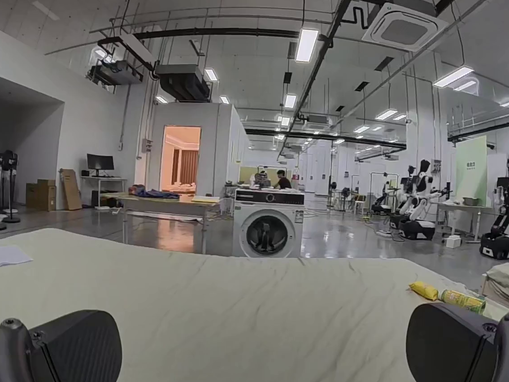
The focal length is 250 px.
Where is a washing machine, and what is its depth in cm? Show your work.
Position in the image: (268, 217)
Opposite edges: (233, 222), (302, 224)
Span in the image = √((302 - 233)² + (224 - 222)²) = 69 px
Real span ≈ 57.8 cm
Distance from the camera = focal length · real span / span in the image = 250 · 57.8 / 69 = 209.4 cm
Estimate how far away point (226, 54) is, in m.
7.992
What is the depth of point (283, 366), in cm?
41.5
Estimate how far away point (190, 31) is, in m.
4.207
